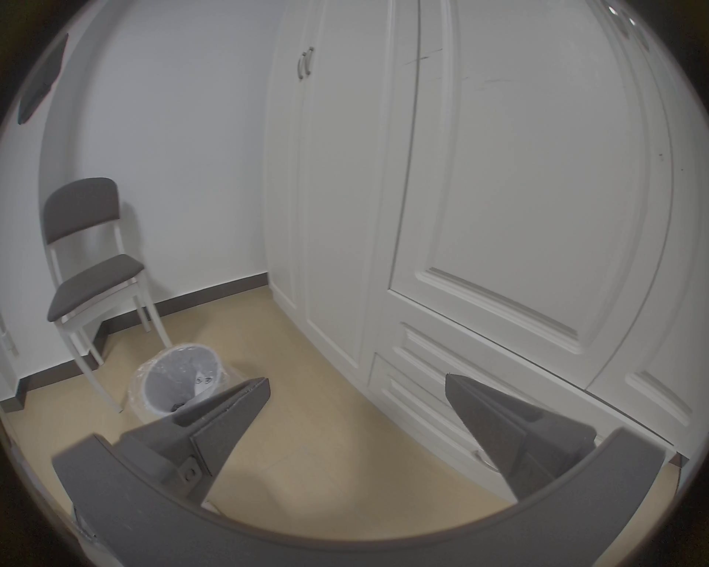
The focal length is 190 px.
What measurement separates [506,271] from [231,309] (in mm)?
1187

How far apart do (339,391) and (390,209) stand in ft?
1.993

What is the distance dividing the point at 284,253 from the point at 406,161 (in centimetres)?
61.5

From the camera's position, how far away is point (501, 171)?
0.614 ft

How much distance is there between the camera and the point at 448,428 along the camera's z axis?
1.150 ft

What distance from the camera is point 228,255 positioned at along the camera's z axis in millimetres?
996

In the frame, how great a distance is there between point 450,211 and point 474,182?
0.180 feet

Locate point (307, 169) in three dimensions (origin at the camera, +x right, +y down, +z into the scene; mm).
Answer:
(-138, -335, 500)

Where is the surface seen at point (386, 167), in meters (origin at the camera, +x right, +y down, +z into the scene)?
(0.060, -0.215, 0.315)

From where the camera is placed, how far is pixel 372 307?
443 mm

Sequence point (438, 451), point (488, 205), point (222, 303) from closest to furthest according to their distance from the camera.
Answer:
1. point (488, 205)
2. point (438, 451)
3. point (222, 303)

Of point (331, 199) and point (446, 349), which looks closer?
point (446, 349)

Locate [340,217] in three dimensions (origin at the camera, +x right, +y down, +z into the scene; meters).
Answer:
(-0.033, -0.163, 0.447)

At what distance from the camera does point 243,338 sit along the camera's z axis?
796 mm

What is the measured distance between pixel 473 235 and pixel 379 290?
0.224 m

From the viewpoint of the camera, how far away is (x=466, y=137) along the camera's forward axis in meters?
0.203

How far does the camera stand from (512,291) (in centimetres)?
21.7

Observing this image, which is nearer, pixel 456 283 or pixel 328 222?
pixel 456 283

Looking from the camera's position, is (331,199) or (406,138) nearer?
(406,138)

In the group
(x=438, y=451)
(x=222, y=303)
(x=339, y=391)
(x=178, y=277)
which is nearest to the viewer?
(x=438, y=451)

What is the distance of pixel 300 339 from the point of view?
2.758ft

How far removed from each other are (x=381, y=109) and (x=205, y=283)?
118.8 cm

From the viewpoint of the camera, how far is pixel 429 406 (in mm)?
385
